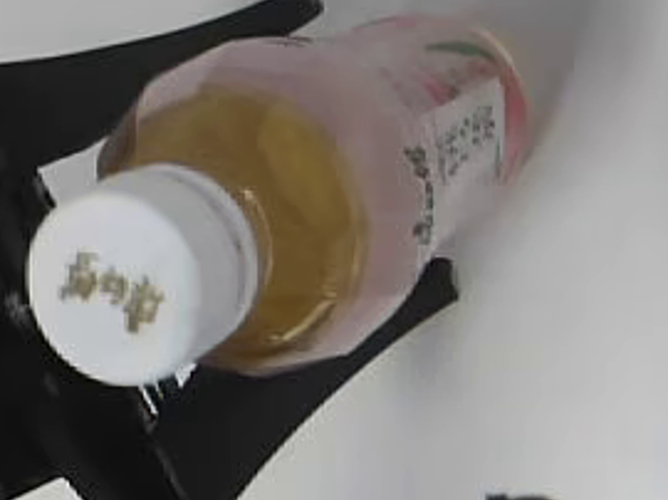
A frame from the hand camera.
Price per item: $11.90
Operator: Is the point at [379, 493] or the cap @ [117, 271] the nearer one?
Robot: the cap @ [117, 271]
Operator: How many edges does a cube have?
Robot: A cube has twelve edges.
Operator: I want the one farther from the camera, the point at [285, 481] or the point at [243, 246].
Robot: the point at [285, 481]
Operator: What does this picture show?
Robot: A plastic bottle of amber-coloured drink with a white cap and a pink label lies against black gripper parts over a pale surface.
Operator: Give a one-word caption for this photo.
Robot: Bottle
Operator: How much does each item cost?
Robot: $11.90
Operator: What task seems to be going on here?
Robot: Gripping a drink bottle
